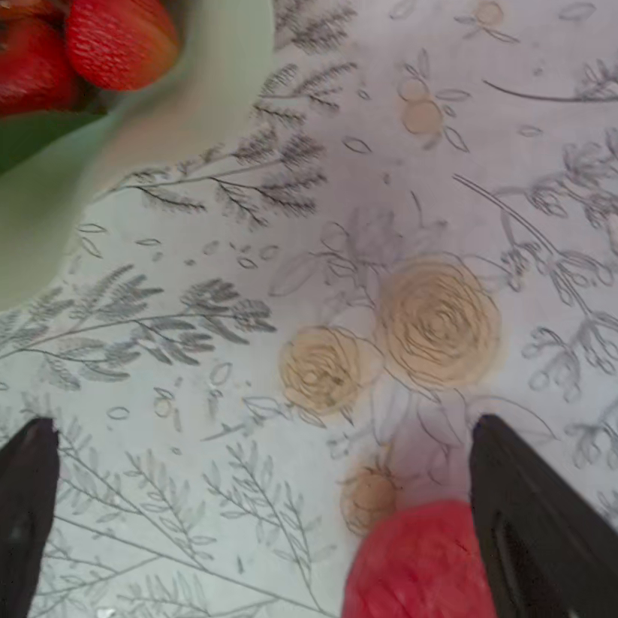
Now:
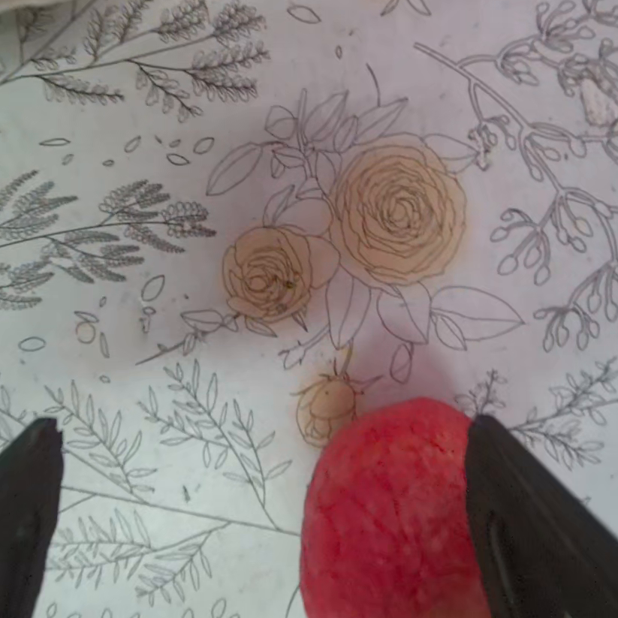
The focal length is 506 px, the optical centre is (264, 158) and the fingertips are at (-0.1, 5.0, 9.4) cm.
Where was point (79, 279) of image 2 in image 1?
[160, 360]
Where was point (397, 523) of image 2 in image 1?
[422, 612]
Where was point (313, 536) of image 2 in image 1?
out of view
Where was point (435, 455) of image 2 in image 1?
[460, 554]
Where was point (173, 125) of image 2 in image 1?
[244, 233]
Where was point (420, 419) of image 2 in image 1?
[449, 520]
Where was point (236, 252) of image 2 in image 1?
[293, 348]
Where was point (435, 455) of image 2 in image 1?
[459, 554]
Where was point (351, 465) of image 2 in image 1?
[386, 556]
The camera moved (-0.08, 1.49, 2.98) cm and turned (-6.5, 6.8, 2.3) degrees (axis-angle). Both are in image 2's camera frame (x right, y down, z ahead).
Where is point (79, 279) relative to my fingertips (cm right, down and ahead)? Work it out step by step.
Match in image 1: (160, 360)
Lens distortion: small
Without the rotation = (160, 360) rotated by (6.5, -6.8, -2.3) degrees = (108, 306)
Disparity in x = 108 - 79 = 29 px
Pixels from centre = 108 - 264 = -156 px
Depth = (focal length × move right - pixels from centre × move ahead) / disparity = (506 × (-0.08) - (-156) × 2.98) / 29 = (-40.48 - (-464.88)) / 29 = 424.4 / 29 = 14.6 cm
Right of the camera ≈ -5.3 cm
Down from the camera ≈ 3.3 cm
Offset = (right, down, depth) - fingertips = (-5.3, 3.3, 14.6) - (-0.1, 5.0, 9.4) = (-5.2, -1.7, 5.2) cm
Between the fingers? no
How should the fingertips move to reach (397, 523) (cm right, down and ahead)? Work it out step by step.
Match in image 1: (422, 612)
Lens distortion: small
Without the rotation = (422, 612) rotated by (6.5, -6.8, -2.3) degrees = (363, 502)
Disparity in x = 363 - 397 = -34 px
Pixels from centre = 363 - 264 = 99 px
Depth = (focal length × move right - pixels from centre × move ahead) / disparity = (506 × (-0.08) - 99 × 2.98) / (-34) = (-40.48 - 295.02) / (-34) = -335.5 / (-34) = 9.9 cm
Right of the camera ≈ 2.6 cm
Down from the camera ≈ 6.7 cm
Offset = (right, down, depth) - fingertips = (2.6, 6.7, 9.9) - (-0.1, 5.0, 9.4) = (2.7, 1.7, 0.5) cm
Between the fingers? maybe
